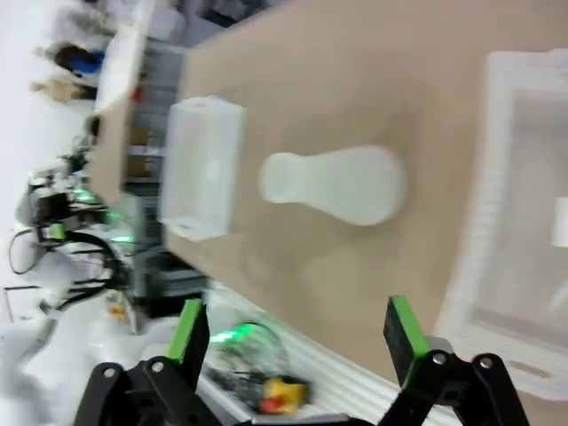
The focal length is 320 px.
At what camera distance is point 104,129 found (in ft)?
6.066

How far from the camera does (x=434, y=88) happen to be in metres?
0.342

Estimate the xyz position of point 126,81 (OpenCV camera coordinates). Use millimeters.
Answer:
(-867, -737, 1487)

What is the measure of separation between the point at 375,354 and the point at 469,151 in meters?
0.293

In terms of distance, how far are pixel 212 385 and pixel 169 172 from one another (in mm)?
672

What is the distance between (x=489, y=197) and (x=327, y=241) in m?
0.257

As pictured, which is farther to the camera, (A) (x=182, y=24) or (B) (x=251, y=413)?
(A) (x=182, y=24)

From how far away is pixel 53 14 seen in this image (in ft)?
8.381

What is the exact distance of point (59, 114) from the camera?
126.09 inches

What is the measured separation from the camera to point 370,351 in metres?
0.416

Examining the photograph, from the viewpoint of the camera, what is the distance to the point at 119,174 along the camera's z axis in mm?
1512

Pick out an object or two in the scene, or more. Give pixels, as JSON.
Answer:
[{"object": "flask", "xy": [337, 185]}]

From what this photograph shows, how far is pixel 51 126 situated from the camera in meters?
3.169

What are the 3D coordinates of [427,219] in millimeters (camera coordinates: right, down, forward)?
(168, 3, 360)

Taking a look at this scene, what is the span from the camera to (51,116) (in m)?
3.135

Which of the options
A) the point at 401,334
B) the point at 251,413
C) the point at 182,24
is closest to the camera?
the point at 401,334

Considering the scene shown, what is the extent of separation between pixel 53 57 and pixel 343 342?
14.253ft
